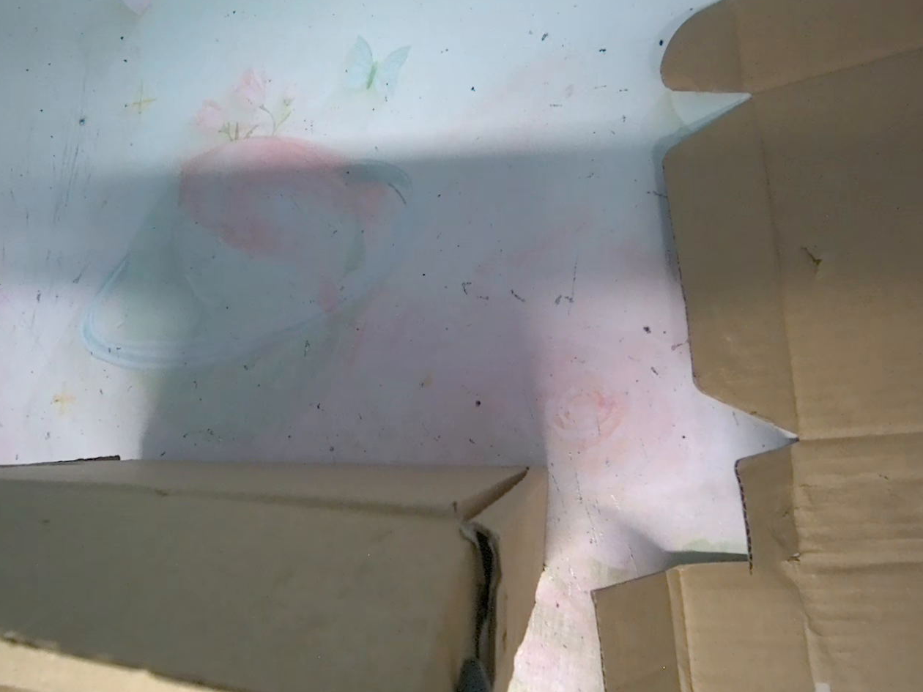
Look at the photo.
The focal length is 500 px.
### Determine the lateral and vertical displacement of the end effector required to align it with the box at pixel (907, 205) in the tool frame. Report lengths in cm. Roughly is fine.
21 cm right / 6 cm up

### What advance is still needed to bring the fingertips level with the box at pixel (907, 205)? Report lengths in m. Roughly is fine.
0.17 m

